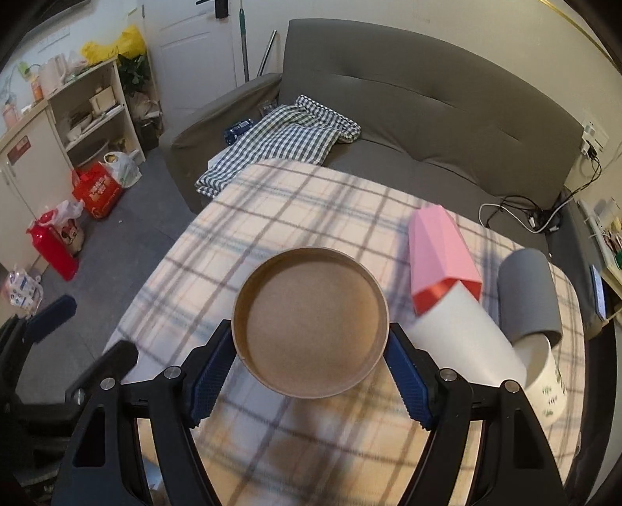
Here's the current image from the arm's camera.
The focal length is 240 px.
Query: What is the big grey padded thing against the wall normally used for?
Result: It is a sofa, used for sitting or lounging on.
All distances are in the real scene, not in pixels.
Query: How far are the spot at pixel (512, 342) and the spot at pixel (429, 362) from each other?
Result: approximately 15.8 cm
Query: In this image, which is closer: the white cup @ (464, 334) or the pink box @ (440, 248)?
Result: the white cup
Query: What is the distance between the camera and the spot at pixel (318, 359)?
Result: approximately 10.2 cm
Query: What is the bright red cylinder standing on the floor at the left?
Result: It looks like a fire extinguisher.
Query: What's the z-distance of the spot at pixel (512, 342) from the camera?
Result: approximately 15.1 cm
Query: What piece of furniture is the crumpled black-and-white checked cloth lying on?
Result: The grey sofa
